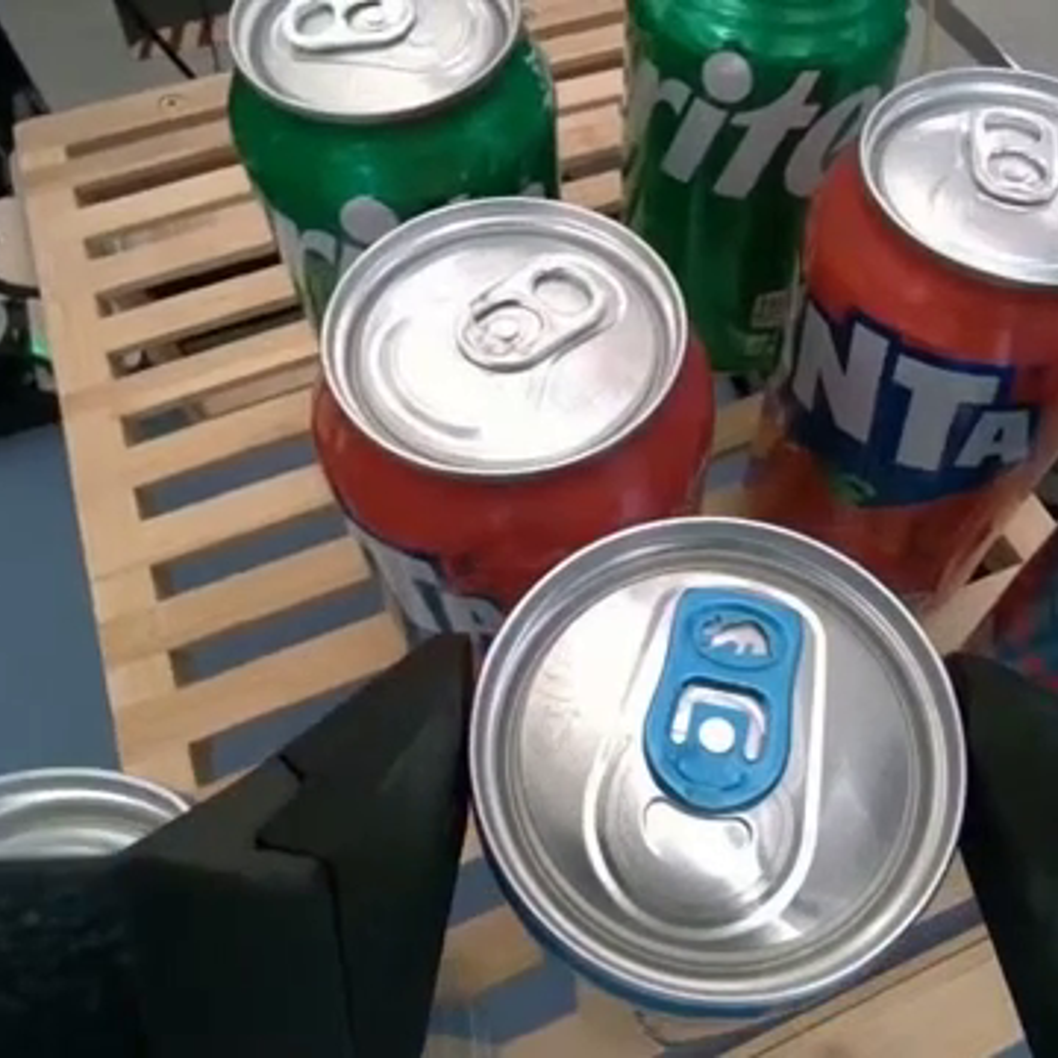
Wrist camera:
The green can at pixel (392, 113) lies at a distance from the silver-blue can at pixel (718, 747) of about 12.8 centimeters.
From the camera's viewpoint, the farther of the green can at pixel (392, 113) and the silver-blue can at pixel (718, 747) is the green can.
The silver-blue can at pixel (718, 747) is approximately 4.8 centimeters in width.
